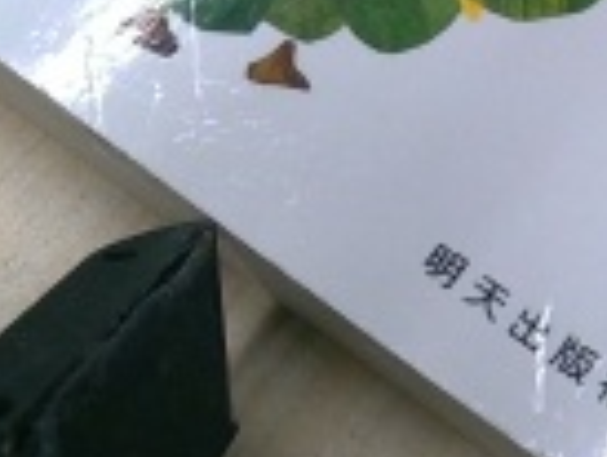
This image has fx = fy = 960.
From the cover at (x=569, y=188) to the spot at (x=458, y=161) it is 0.012 m.
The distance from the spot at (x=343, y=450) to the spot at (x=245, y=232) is 0.026 m.
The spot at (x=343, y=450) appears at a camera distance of 0.104 m.
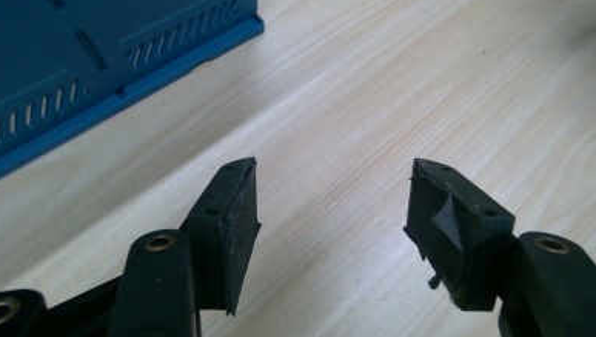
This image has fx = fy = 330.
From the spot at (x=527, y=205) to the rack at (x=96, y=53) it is 0.222 m.
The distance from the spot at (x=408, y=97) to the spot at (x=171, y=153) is 0.132 m.
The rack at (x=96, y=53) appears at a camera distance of 0.137 m.
